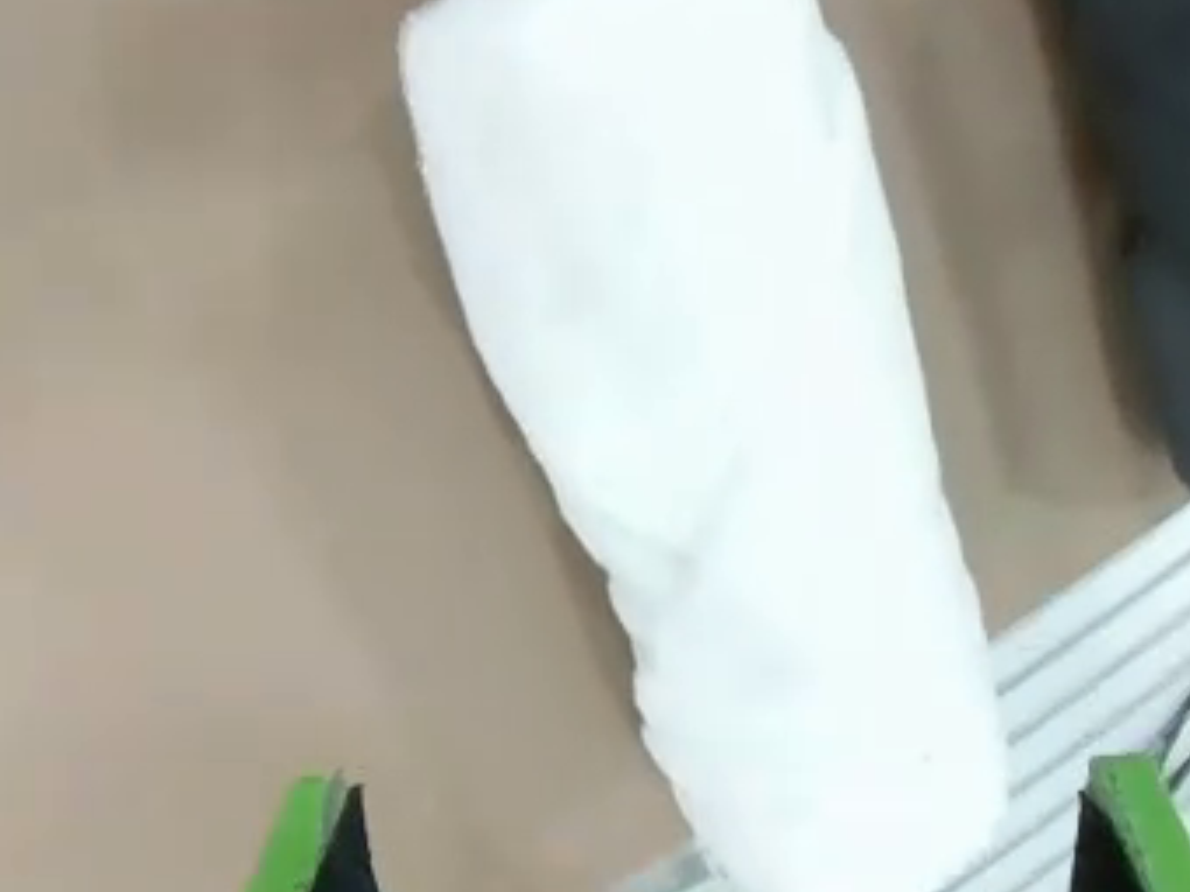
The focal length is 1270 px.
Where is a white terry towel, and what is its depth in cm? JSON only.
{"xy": [631, 96], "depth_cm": 21.4}
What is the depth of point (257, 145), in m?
0.25
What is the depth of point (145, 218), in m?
0.24
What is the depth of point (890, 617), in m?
0.26
